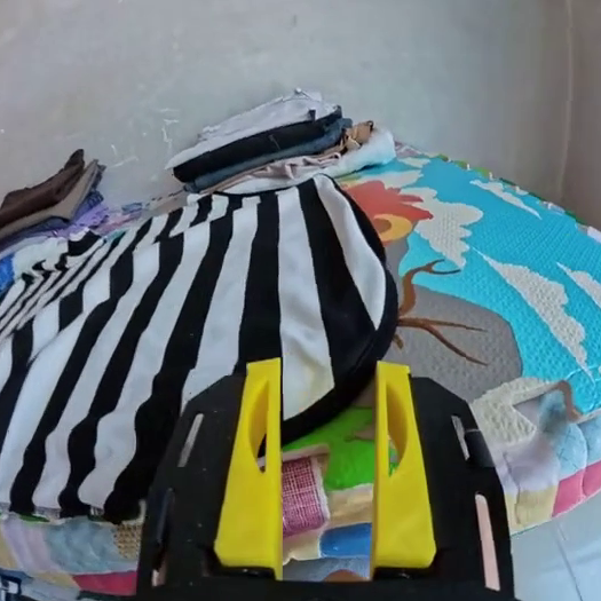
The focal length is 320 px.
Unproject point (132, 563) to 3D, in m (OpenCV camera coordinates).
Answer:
(-0.157, 0.220, 0.200)

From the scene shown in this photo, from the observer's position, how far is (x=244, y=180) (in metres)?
0.82

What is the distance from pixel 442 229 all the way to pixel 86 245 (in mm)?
797

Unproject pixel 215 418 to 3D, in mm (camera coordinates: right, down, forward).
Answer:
(-25, 33, 87)

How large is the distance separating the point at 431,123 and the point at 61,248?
1.45 m

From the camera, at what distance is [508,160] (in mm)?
1396

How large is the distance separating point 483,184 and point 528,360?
476 mm

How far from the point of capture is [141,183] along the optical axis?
1131 millimetres

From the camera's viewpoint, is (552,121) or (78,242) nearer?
(78,242)

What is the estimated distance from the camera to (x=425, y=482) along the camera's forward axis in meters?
0.06

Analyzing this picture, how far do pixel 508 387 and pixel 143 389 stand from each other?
0.32m

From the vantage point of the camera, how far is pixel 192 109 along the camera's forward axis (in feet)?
3.40

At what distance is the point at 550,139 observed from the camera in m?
1.33

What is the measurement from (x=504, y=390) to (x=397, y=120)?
4.341ft

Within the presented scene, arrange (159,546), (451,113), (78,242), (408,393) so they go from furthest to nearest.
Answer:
(451,113) > (78,242) > (408,393) > (159,546)

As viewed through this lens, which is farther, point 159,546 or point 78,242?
point 78,242

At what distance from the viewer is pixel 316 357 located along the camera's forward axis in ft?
0.84

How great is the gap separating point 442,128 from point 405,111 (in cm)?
20.0

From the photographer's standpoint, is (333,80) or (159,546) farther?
(333,80)

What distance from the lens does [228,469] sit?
0.232 ft

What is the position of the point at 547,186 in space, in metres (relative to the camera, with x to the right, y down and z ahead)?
(1.377, -0.734, 1.495)

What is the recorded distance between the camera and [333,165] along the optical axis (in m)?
0.80

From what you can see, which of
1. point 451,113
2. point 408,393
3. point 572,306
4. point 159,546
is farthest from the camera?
point 451,113
